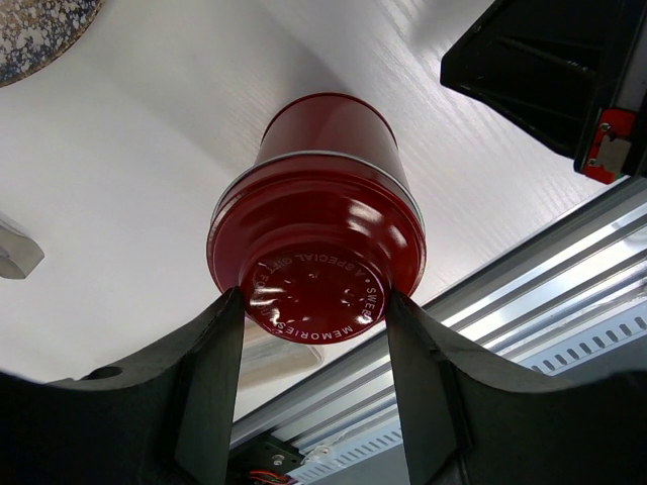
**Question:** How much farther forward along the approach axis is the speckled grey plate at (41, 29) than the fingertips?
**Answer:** 12.4cm or so.

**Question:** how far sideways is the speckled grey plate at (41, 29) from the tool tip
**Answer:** Approximately 13.9cm to the left.

